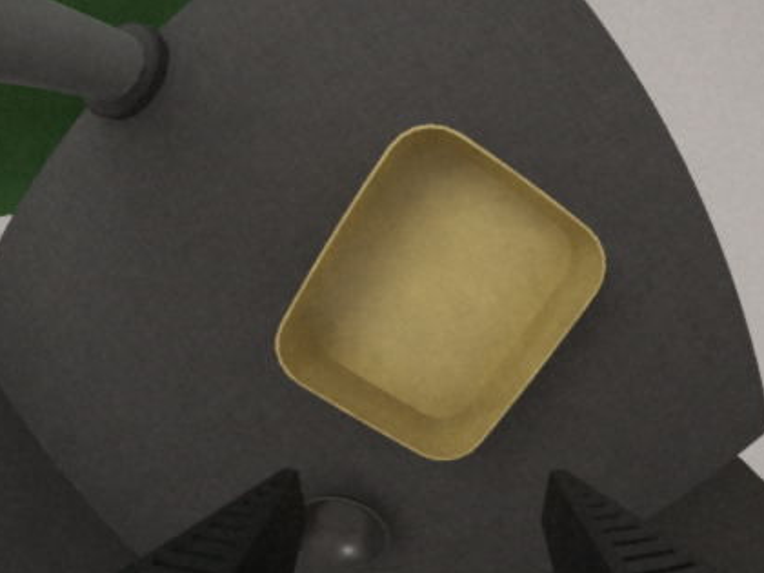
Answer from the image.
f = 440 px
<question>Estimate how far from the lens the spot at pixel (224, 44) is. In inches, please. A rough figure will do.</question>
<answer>11 in</answer>
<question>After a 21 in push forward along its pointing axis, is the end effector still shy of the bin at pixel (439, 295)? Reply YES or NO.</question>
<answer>NO</answer>
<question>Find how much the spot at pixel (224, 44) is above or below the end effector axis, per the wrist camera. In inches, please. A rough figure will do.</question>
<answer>up: 9 in</answer>
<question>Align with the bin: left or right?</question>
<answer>right</answer>
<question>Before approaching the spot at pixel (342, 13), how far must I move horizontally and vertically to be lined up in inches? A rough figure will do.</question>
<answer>left: 3 in, then up: 9 in</answer>
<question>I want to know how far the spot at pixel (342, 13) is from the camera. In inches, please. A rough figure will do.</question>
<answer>10 in</answer>
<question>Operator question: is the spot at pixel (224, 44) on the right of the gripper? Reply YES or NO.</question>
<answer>NO</answer>
